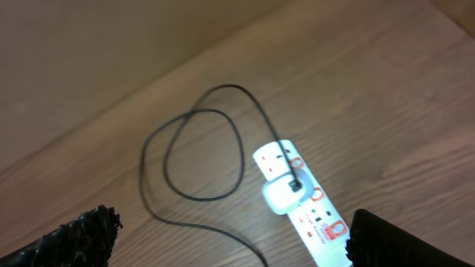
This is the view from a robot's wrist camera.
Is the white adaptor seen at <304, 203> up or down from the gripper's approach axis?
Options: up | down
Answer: down
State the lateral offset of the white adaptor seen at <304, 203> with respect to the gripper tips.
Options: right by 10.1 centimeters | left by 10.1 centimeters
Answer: right by 10.1 centimeters
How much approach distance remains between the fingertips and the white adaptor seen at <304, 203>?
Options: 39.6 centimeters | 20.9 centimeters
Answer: 20.9 centimeters
